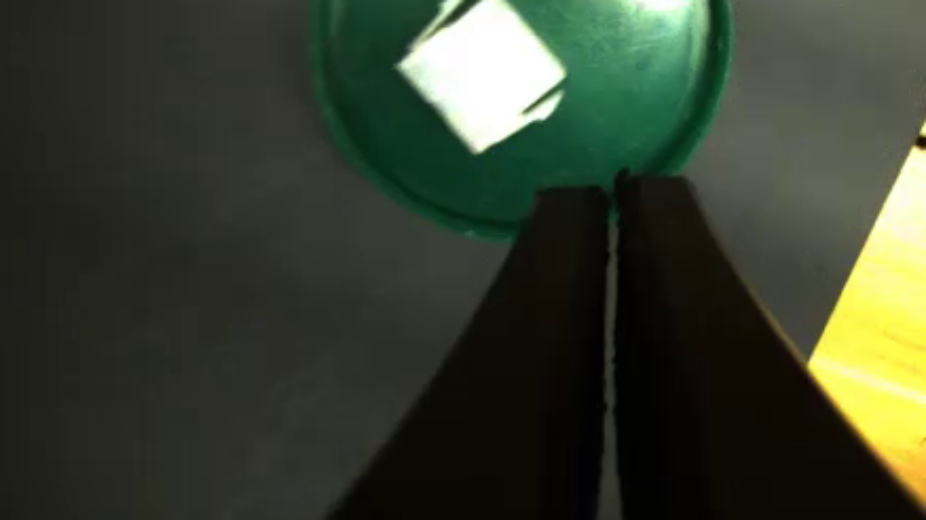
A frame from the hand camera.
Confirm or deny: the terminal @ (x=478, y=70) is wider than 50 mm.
no
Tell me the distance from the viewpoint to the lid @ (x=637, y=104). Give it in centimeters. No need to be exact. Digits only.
21
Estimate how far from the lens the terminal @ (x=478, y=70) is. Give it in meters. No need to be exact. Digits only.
0.20
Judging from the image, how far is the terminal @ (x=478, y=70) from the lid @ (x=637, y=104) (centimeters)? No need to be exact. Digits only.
3
